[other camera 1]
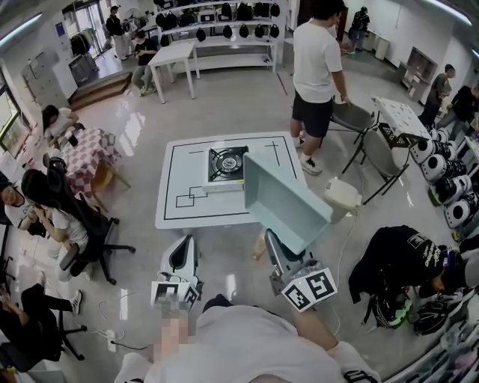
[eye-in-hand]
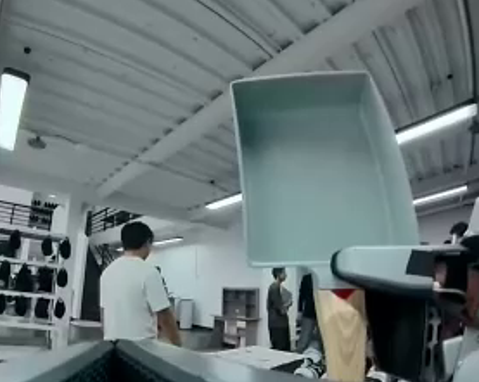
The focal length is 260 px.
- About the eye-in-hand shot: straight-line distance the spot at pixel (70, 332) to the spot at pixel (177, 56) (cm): 381
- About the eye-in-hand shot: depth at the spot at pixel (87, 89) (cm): 193
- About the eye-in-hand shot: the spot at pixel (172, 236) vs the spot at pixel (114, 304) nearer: spot at pixel (114, 304)
